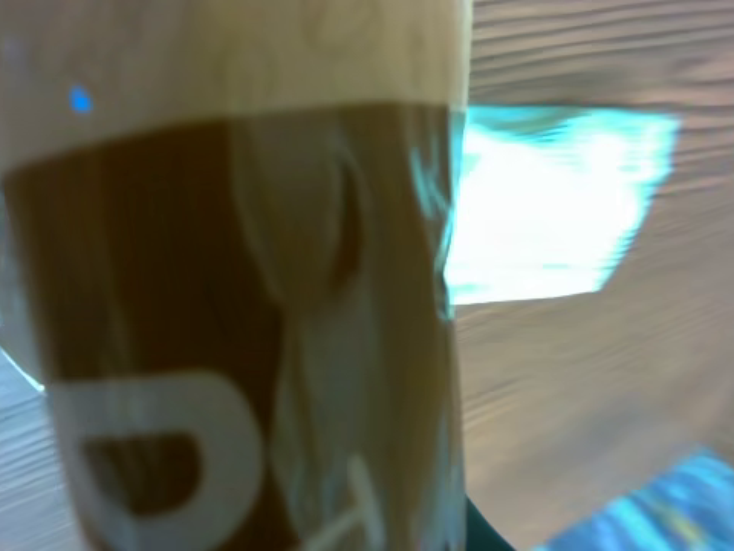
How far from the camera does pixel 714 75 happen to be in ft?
0.730

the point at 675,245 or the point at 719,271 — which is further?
the point at 719,271

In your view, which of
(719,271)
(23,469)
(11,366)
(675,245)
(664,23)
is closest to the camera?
(11,366)

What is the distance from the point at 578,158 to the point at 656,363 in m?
0.254

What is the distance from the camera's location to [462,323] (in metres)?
0.231

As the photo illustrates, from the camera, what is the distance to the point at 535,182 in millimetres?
166

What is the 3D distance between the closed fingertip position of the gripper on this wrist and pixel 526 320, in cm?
18.1

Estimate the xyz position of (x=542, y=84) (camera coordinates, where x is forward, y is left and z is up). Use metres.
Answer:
(0.180, -0.063, 0.068)

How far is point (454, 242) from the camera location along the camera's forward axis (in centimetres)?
16.7

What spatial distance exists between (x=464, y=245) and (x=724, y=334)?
329 millimetres

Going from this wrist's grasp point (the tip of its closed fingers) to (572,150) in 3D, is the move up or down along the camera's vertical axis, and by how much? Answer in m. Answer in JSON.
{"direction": "up", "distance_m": 0.076}

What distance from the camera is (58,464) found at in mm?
167

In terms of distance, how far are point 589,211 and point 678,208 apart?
0.385 ft

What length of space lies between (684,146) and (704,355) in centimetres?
22.5

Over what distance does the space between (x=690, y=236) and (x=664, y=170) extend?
0.067m

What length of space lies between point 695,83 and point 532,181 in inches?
4.49

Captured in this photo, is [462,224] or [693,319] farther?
[693,319]

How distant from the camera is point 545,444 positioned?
34.4 cm

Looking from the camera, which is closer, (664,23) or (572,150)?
(572,150)

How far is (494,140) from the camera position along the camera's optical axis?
15.2 centimetres

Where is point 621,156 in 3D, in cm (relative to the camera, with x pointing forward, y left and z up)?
(17.8, -8.9, 4.2)

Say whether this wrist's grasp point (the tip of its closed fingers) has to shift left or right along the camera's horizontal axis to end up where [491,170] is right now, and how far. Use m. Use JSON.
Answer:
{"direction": "right", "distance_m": 0.044}

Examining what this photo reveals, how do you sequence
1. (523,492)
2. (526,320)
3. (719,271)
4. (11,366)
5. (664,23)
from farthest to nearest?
(523,492)
(719,271)
(526,320)
(664,23)
(11,366)

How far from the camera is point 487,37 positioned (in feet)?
0.523

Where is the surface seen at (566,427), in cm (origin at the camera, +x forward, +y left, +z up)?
(34.6, -13.6, -10.4)

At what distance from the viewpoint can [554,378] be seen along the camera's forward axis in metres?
0.301

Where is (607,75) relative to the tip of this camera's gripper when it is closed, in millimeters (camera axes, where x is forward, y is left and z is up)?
(98, -97, 111)
